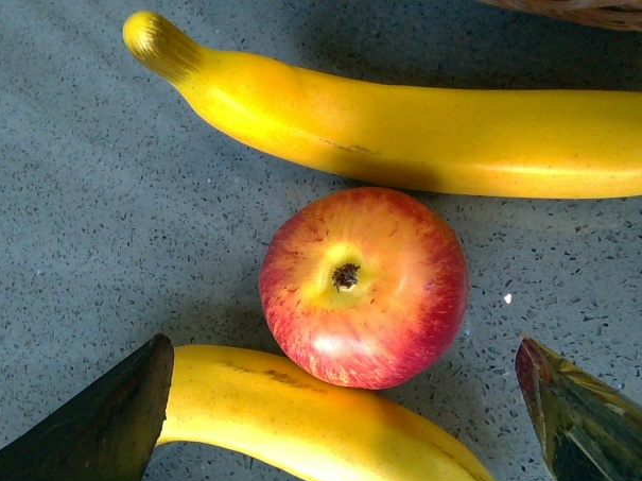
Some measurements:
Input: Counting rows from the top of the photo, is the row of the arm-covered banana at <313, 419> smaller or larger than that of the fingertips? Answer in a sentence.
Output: The row number is larger for the arm-covered banana at <313, 419>.
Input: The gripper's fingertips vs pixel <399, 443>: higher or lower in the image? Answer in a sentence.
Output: In the image, the gripper's fingertips appear higher than pixel <399, 443>.
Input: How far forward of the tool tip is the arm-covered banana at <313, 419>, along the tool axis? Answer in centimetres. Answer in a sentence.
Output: The arm-covered banana at <313, 419> is 2.2 centimeters ahead.
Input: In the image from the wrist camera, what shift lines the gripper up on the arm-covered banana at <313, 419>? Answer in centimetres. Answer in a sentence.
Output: Shift it 0.5 centimeters left and 5.1 centimeters down.
